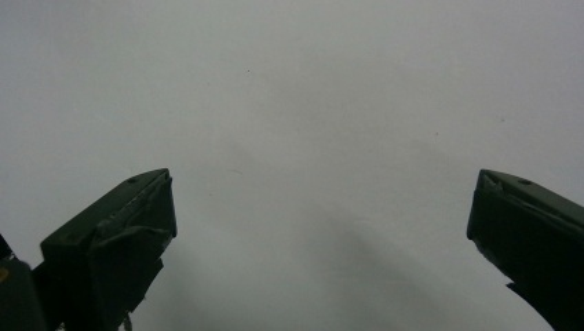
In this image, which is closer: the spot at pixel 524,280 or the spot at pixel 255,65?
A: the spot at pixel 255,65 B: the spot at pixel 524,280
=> B
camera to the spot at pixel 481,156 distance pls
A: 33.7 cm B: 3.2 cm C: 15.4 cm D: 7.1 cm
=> C
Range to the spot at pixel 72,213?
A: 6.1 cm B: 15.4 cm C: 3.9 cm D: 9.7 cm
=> B
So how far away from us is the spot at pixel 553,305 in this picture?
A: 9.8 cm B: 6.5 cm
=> B
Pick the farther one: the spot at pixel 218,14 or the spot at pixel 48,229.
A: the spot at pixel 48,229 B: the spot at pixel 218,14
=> B
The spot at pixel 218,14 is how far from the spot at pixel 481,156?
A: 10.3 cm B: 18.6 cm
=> B
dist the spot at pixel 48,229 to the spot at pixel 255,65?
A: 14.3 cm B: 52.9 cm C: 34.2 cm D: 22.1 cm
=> A
